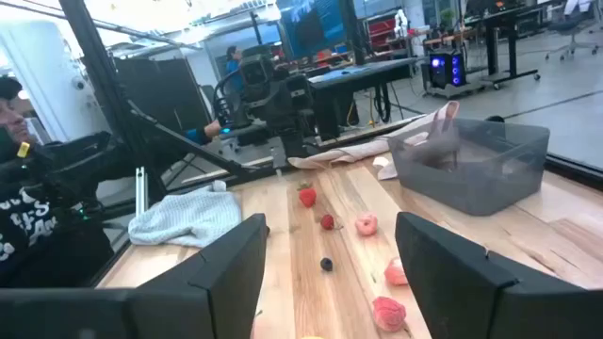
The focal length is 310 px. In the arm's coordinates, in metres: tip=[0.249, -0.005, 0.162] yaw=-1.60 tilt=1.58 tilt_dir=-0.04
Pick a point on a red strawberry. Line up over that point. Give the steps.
Red strawberry: pixel (306, 193)
Where the gripper would land: below the picture
Offset right in the picture: about -0.038 m
Offset up in the picture: about 0.411 m
Picture right, in the arm's axes = (cos(yaw), sin(yaw)) = (cos(-1.60), sin(-1.60)) = (-0.029, -1.000)
Picture up, in the arm's axes = (-sin(yaw), cos(yaw)) = (1.000, -0.029)
Move = offset right * picture right + offset up * picture up = -0.038 * (-0.029, -1.000) + 0.411 * (1.000, -0.029) = (0.412, 0.026) m
Goal = tip + move = (0.249, -0.005) + (0.412, 0.026) = (0.661, 0.021) m
Length of the move = sqrt(0.412^2 + 0.026^2) = 0.413 m
Lined up before the move (within 0.02 m)? 0.413 >= 0.02, so no
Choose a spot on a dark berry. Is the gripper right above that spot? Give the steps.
Dark berry: pixel (325, 263)
Where the gripper would land: below the picture
Offset right in the picture: about -0.019 m
Offset up in the picture: about 0.220 m
Picture right, in the arm's axes = (cos(yaw), sin(yaw)) = (cos(-1.60), sin(-1.60)) = (-0.029, -1.000)
Picture up, in the arm's axes = (-sin(yaw), cos(yaw)) = (1.000, -0.029)
Move = offset right * picture right + offset up * picture up = -0.019 * (-0.029, -1.000) + 0.220 * (1.000, -0.029) = (0.221, 0.013) m
Goal = tip + move = (0.249, -0.005) + (0.221, 0.013) = (0.470, 0.008) m
Length of the move = sqrt(0.221^2 + 0.013^2) = 0.221 m
Lined up (within 0.02 m)? 0.221 >= 0.02, so no
